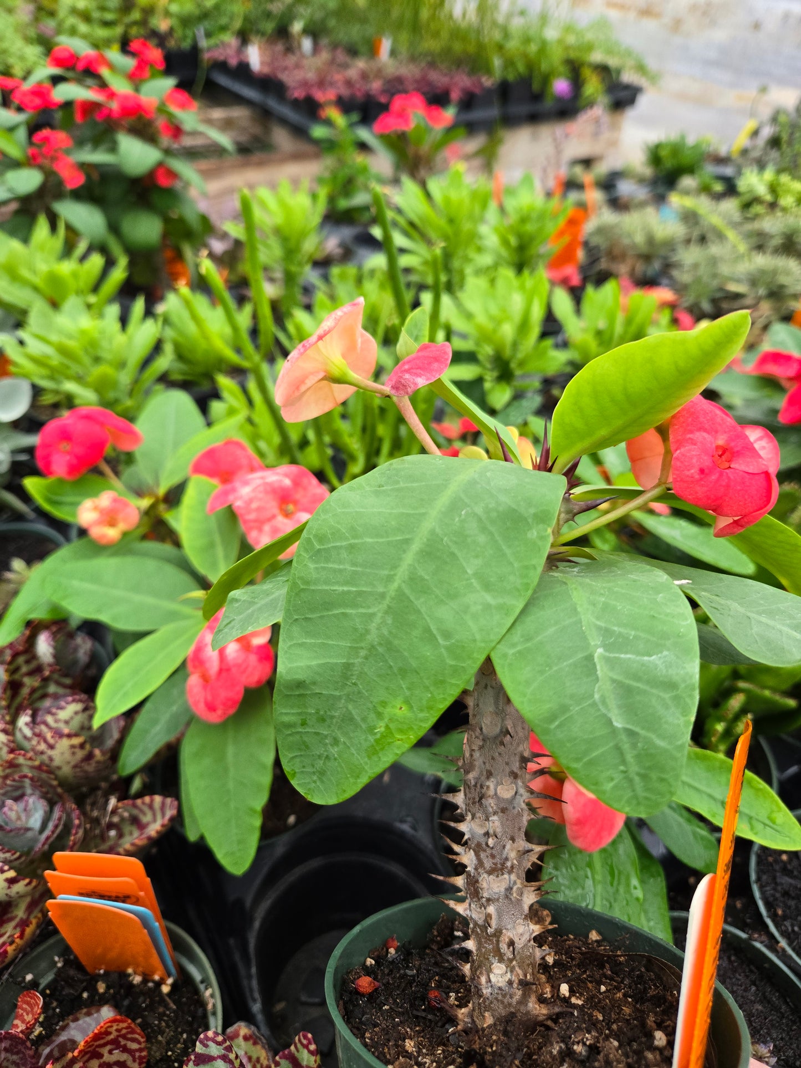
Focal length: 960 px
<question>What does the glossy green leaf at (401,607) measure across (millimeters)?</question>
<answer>47 mm</answer>
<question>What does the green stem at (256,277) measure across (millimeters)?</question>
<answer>7 mm</answer>
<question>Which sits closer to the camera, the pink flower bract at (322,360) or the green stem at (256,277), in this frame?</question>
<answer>The pink flower bract</answer>
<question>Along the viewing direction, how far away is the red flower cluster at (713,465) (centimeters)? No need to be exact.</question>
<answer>23 cm</answer>
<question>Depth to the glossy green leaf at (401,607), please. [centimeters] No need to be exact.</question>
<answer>21 cm</answer>
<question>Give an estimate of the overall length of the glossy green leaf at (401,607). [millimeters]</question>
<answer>83 mm</answer>
